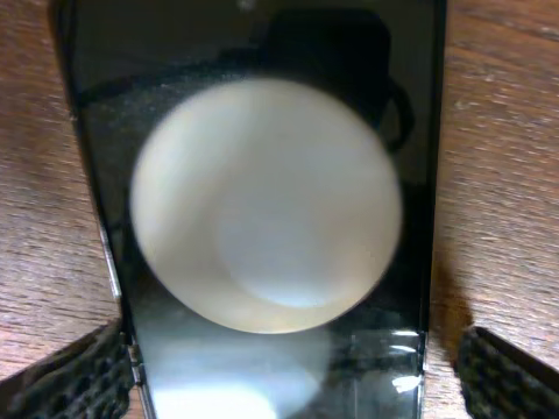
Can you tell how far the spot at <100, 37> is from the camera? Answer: 7.9 cm.
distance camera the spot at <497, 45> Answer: 7.6 cm.
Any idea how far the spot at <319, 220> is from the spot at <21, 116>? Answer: 7.1 cm.
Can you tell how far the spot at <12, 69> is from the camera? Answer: 8.5 cm.
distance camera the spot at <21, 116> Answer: 8.9 cm.
